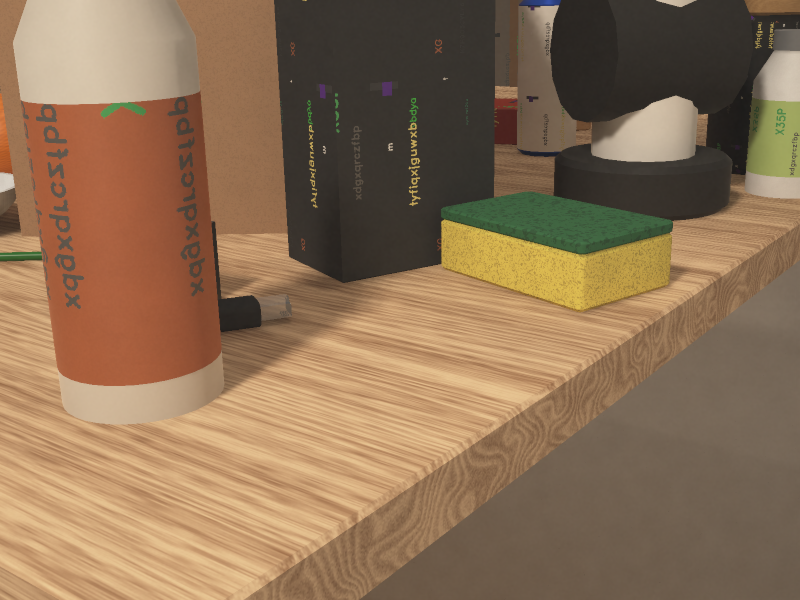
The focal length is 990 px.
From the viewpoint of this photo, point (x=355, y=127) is 0.50 meters away.
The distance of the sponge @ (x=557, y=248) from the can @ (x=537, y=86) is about 0.43 meters.
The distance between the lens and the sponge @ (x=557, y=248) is 0.47 meters.
